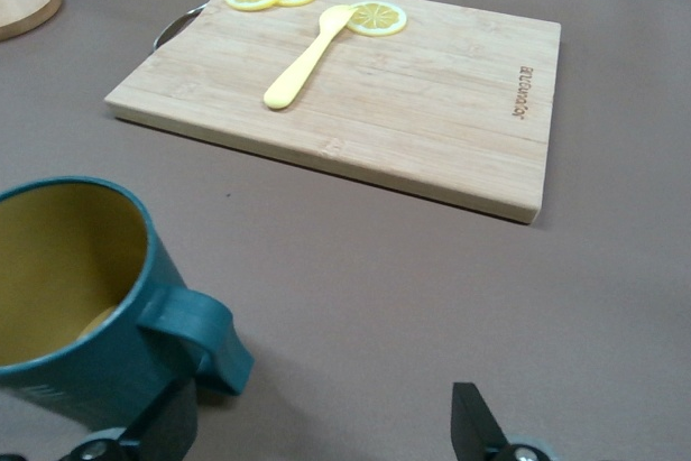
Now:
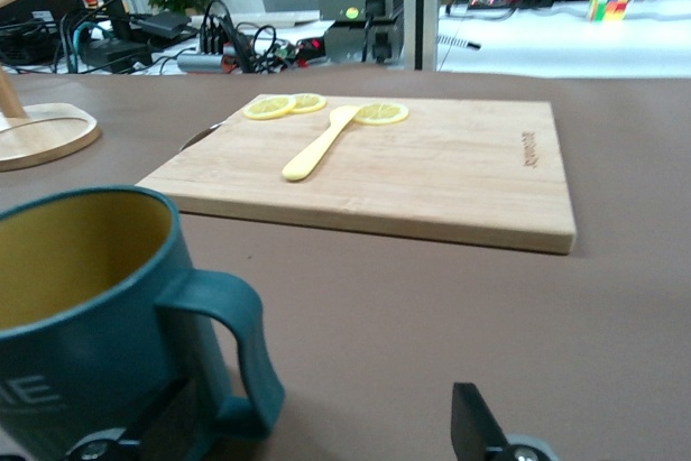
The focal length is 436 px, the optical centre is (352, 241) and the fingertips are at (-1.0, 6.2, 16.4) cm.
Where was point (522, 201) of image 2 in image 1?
[499, 163]
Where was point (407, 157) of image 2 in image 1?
[395, 89]
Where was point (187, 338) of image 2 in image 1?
[168, 341]
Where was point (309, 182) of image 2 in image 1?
[290, 112]
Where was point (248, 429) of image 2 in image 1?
[222, 386]
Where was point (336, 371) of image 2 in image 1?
[303, 328]
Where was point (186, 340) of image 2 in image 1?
[168, 342]
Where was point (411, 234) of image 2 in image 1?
[386, 185]
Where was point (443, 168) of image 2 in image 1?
[430, 109]
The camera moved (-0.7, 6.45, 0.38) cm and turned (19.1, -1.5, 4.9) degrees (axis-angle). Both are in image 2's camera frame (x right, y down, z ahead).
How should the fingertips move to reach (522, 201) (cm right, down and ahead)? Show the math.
Match in image 1: (499, 163)
Lens distortion: small
Corrected for the turn = (499, 163) rotated by (-19.1, 1.5, -4.9) degrees = (510, 297)
Disparity in y = 297 - 201 = 96 px
Pixels from centre = 297 - 241 = 56 px
Depth = (focal length · move down - pixels from centre · move ahead) / disparity = (436 · 6.45 - 56 · 0.38) / 96 = (2812.2 - 21.28) / 96 = 2790.92 / 96 = 29.1 cm
Right of the camera = (x - centre x) · depth / focal length = (522 - 352) · 29.1 / 436 = 11.3 cm
Down from the camera = (y - centre y) · depth / focal length = (201 - 241) · 29.1 / 436 = -2.7 cm
Offset = (right, down, depth) - fingertips = (11.3, -2.7, 29.1) - (-1.0, 6.2, 16.4) = (12.3, -8.9, 12.7) cm
Would closing now pinch that exact spot? no
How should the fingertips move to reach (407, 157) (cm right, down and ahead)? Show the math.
Match in image 1: (395, 89)
Lens distortion: small
Corrected for the turn = (395, 89) rotated by (-19.1, 1.5, -4.9) degrees = (397, 236)
Disparity in y = 236 - 157 = 79 px
Pixels from centre = 236 - 241 = -5 px
Depth = (focal length · move down - pixels from centre · move ahead) / disparity = (436 · 6.45 - (-5) · 0.38) / 79 = (2812.2 - (-1.9)) / 79 = 2814.1 / 79 = 35.6 cm
Right of the camera = (x - centre x) · depth / focal length = (407 - 352) · 35.6 / 436 = 4.5 cm
Down from the camera = (y - centre y) · depth / focal length = (157 - 241) · 35.6 / 436 = -6.9 cm
Offset = (right, down, depth) - fingertips = (4.5, -6.9, 35.6) - (-1.0, 6.2, 16.4) = (5.5, -13.1, 19.2) cm
Would closing now pinch that exact spot? no
